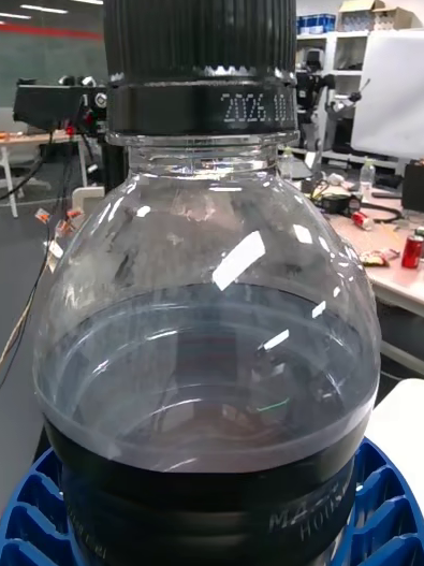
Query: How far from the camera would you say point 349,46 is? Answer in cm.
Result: 620.2
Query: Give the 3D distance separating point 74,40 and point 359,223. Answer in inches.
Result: 248.0
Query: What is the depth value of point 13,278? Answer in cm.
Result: 304.1
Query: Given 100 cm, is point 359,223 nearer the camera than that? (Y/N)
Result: N
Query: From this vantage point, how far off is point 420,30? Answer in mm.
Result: 5056
